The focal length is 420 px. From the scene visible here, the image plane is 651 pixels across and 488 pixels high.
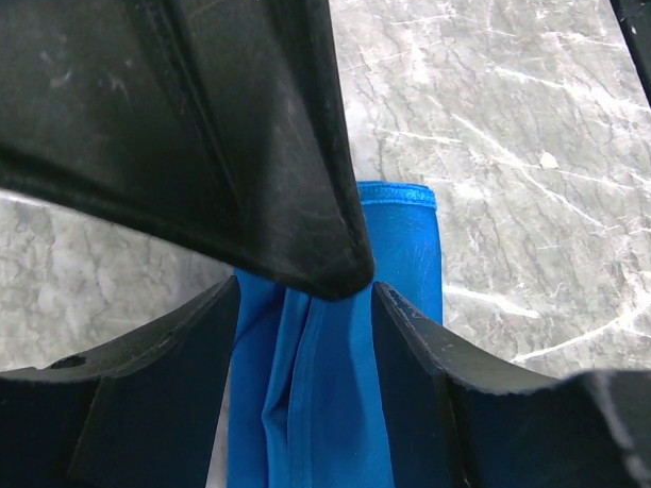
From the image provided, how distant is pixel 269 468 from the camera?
0.16 metres

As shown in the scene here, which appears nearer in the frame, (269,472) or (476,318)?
(269,472)

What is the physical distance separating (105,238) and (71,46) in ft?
0.45

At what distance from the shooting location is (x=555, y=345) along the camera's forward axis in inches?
7.74

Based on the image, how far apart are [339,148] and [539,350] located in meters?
0.17

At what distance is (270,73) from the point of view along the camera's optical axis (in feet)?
0.23

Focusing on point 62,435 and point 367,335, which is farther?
point 367,335

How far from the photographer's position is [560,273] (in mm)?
205

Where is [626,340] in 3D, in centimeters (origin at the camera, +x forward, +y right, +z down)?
(20.1, 14.6, 4.7)

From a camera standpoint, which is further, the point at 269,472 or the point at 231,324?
the point at 269,472

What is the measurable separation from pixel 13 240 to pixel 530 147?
0.25 metres

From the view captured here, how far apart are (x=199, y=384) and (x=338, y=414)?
0.08 meters

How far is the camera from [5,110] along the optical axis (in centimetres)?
6.0

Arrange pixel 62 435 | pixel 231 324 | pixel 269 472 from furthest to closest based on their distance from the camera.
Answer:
pixel 269 472 → pixel 231 324 → pixel 62 435

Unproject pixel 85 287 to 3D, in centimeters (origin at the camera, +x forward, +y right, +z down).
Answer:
(17.6, -10.3, 1.9)

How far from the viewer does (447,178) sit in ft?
0.68

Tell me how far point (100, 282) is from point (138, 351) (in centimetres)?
11.1

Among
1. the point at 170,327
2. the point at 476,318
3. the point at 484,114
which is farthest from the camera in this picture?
the point at 484,114

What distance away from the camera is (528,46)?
23.3cm

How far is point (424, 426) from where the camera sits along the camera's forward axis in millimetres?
73

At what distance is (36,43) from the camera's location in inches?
2.36

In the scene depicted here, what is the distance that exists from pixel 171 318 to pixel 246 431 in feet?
0.26

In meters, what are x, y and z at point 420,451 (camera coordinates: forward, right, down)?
(0.076, 0.017, 0.038)
